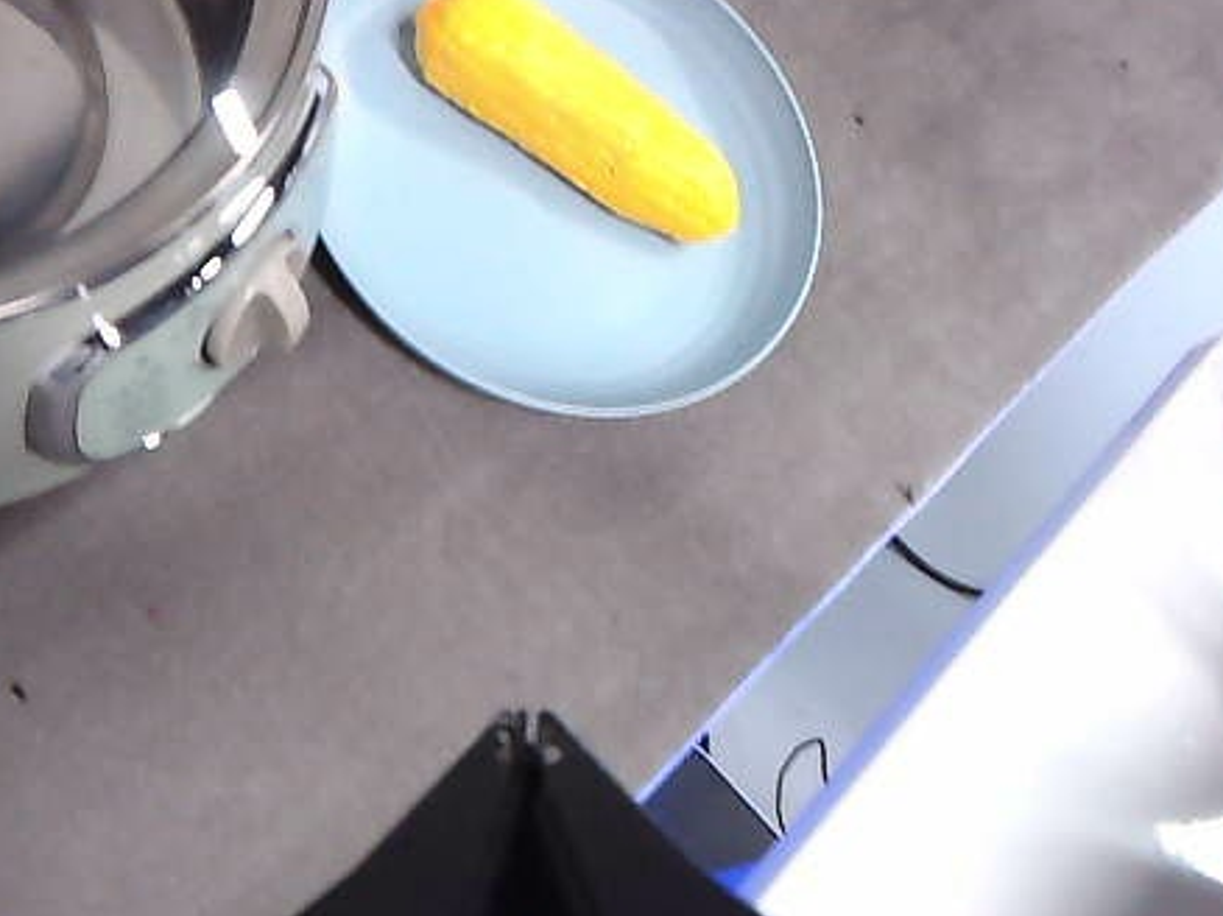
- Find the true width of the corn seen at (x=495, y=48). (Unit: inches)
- 1.7 inches
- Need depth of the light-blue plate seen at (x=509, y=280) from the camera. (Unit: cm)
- 45.2 centimeters
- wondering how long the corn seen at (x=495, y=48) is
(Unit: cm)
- 13.8 centimeters
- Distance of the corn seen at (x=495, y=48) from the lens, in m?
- 0.448 meters
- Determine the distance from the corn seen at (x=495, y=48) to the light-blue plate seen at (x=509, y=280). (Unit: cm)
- 8.1 centimeters
